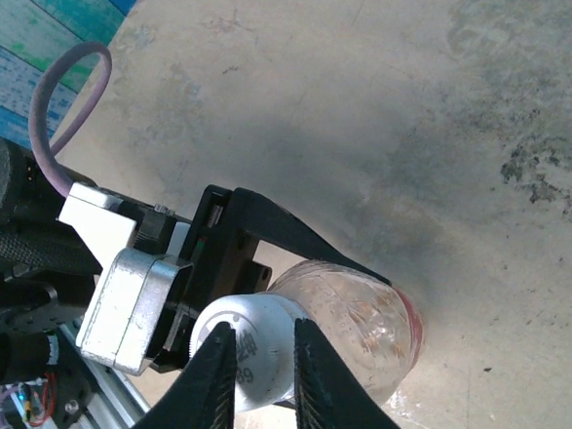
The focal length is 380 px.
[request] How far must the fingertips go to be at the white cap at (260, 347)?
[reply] Something like 0.3 centimeters.
